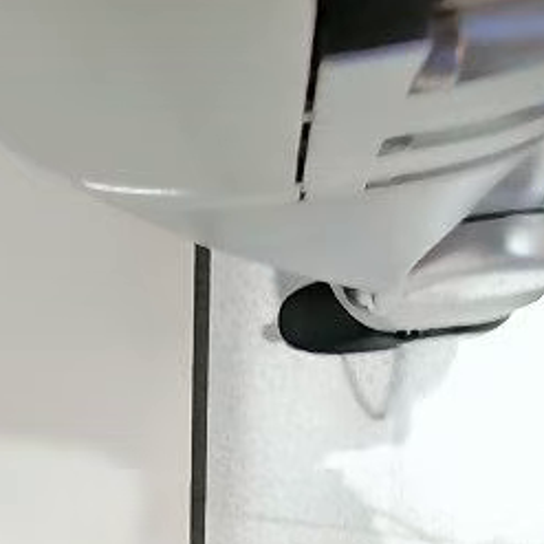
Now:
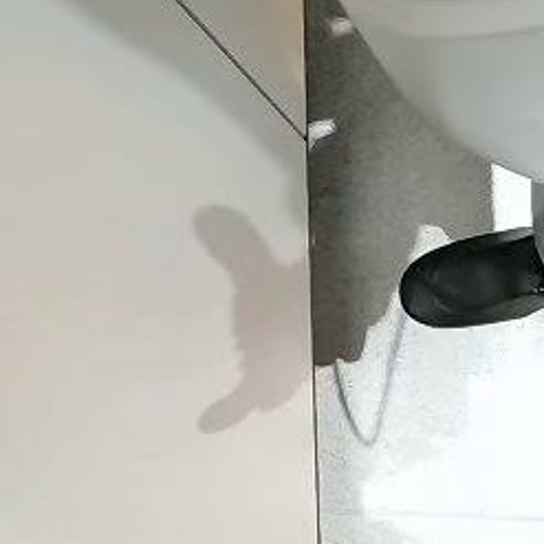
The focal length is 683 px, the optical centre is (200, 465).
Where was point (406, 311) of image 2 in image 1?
[284, 337]
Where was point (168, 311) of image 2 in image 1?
[21, 341]
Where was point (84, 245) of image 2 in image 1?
out of view
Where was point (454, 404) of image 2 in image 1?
[330, 425]
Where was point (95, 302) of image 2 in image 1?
out of view
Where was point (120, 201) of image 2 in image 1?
out of view
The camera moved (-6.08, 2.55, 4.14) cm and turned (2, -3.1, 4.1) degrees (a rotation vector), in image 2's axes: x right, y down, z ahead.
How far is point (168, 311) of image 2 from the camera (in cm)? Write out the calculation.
Same point in image 1: (21, 341)
Lens distortion: small
Corrected for the turn = (21, 341) rotated by (-2, 3.1, -4.1) degrees = (53, 378)
Shift in x = 53 - 168 = -115 px
Pixels from centre = 53 - 200 = -147 px
Depth = (focal length * move right - pixels from centre * move ahead) / shift = (683 * (-6.08) - (-147) * 4.14) / (-115) = (-4152.64 - (-608.58)) / (-115) = -3544.06 / (-115) = 30.8 cm
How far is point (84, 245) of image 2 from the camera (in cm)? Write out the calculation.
Same point in image 1: out of view, so can't triangulate
Depth by eye ≈ 25.0 cm
